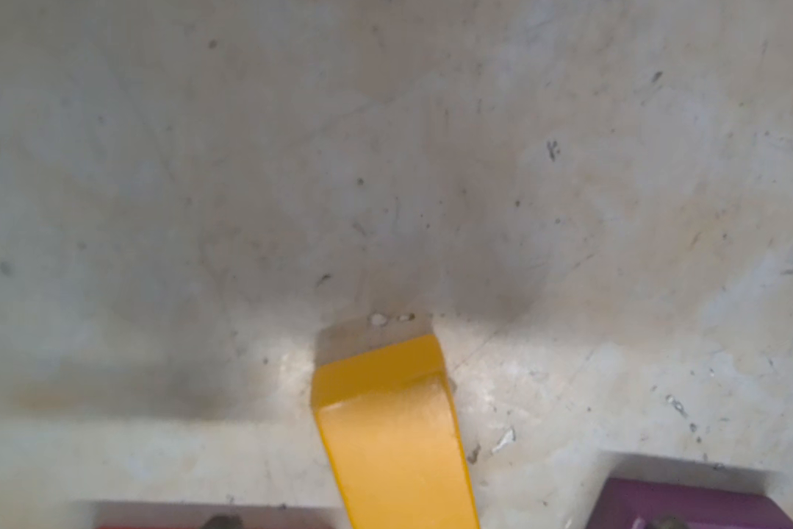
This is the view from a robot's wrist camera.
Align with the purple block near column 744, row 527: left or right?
Right.
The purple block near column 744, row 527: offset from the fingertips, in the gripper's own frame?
Right by 88 mm, down by 39 mm and forward by 27 mm.
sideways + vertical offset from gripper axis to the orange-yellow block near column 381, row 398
Left by 9 mm and up by 18 mm.
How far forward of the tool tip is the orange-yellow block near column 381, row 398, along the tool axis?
Approx. 13 mm.
